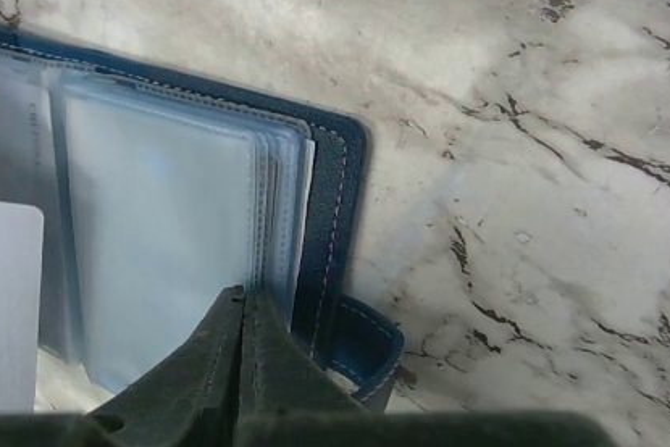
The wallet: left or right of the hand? Left
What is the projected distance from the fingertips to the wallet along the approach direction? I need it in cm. 2.0 cm
